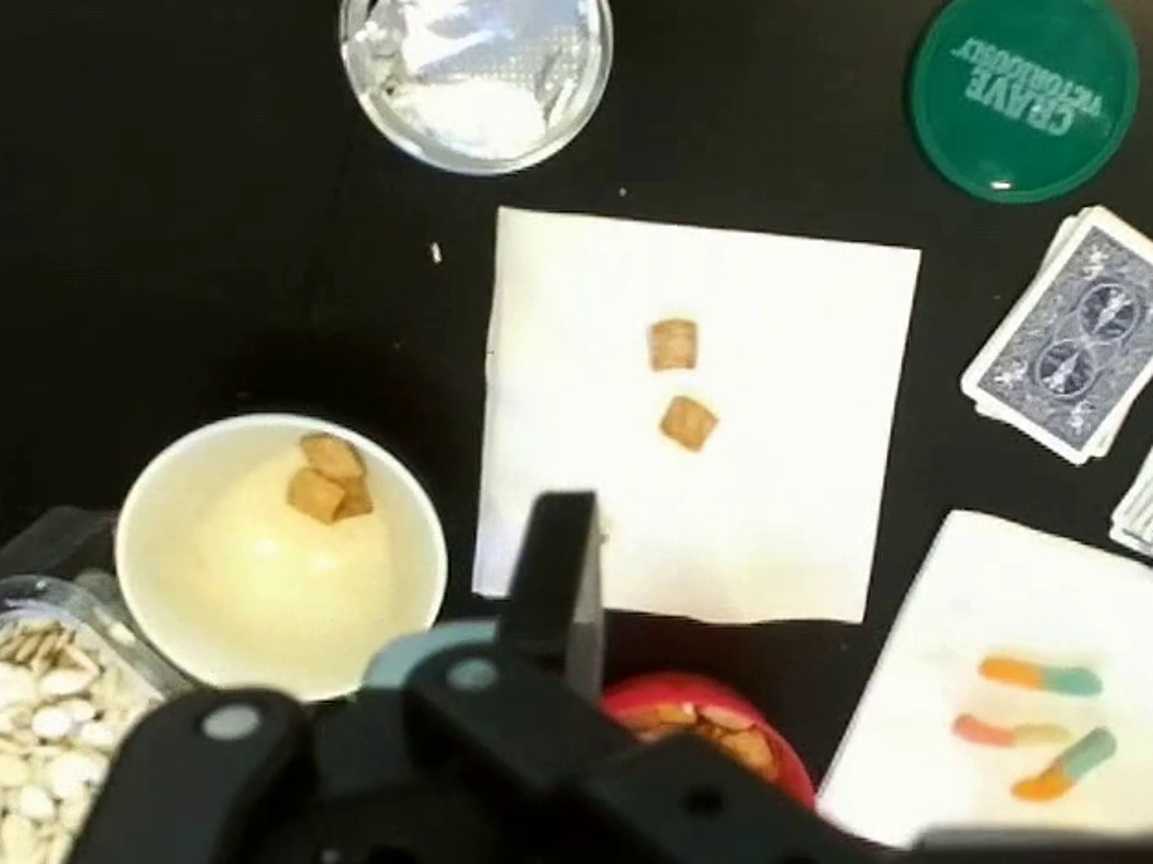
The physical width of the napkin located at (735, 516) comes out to 16.5 centimeters.
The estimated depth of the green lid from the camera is 51.3 centimeters.
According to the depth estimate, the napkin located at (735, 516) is 56.6 centimeters from the camera.
